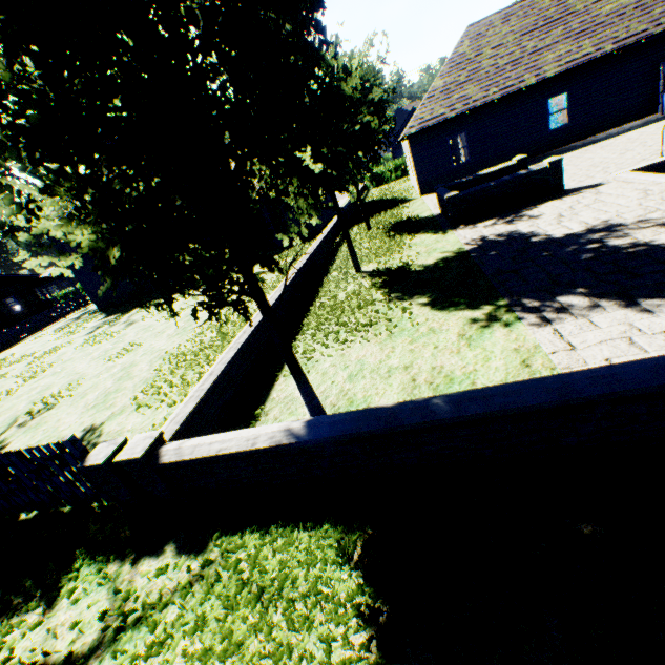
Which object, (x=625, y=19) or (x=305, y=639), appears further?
(x=625, y=19)

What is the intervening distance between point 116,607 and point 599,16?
2816 cm

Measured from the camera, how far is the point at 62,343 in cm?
1983

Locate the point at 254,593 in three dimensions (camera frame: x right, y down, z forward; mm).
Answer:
(-709, 2373, 3059)

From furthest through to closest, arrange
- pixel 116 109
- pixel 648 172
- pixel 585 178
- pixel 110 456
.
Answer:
pixel 585 178 → pixel 648 172 → pixel 110 456 → pixel 116 109

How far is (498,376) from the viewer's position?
14.8ft

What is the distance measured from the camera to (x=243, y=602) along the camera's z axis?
3.06m

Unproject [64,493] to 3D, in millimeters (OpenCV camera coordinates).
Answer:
(-4056, 2431, 5068)

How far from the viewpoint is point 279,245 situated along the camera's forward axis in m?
23.9

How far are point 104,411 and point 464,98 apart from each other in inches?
867

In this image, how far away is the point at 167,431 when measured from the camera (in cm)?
466

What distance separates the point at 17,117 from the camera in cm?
216

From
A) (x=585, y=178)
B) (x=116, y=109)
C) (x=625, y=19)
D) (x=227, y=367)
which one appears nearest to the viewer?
(x=116, y=109)

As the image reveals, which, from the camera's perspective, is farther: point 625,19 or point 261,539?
point 625,19

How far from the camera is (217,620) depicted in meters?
3.01

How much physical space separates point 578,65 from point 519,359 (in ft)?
66.6

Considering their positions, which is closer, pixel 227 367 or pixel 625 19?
pixel 227 367

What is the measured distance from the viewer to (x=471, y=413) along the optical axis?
10.1 feet

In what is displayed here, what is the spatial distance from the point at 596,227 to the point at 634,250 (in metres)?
1.77

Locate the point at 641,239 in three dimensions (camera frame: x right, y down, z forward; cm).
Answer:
(589, -179, 644)

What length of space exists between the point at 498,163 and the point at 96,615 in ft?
76.6

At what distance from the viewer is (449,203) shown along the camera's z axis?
11602mm

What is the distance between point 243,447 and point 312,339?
406 centimetres
